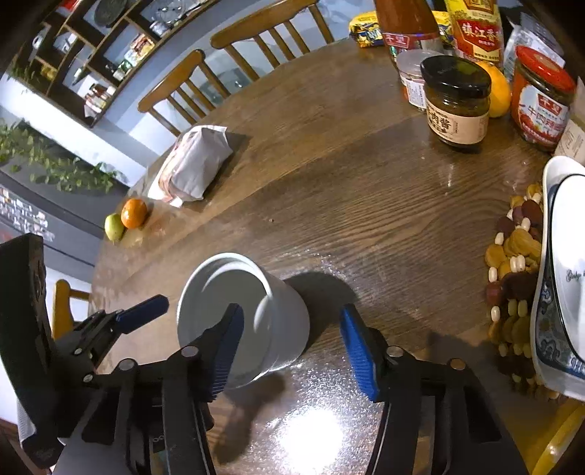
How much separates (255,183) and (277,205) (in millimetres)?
49

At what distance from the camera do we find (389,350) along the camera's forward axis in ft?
0.26

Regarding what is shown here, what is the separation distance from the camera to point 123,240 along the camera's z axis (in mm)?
422

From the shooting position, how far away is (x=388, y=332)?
0.431 feet

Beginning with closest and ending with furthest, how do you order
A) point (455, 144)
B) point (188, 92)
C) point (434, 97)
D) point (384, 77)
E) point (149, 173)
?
point (434, 97) → point (455, 144) → point (384, 77) → point (149, 173) → point (188, 92)

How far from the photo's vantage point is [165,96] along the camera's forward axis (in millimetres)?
764

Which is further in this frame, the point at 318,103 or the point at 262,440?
the point at 318,103

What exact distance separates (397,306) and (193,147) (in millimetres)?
269

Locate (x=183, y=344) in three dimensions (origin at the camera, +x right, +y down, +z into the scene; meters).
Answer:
(-0.073, 0.064, 0.132)

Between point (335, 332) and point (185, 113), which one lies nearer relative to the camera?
point (335, 332)

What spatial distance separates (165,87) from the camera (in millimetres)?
714

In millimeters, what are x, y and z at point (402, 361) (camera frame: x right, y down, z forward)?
(42, 42, 69)

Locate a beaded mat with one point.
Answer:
(512,256)

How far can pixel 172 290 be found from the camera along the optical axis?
25.4cm

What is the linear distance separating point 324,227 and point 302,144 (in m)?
0.11

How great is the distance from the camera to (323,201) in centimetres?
19.0

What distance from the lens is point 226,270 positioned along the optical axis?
0.475 ft

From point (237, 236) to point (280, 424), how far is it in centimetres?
18.1
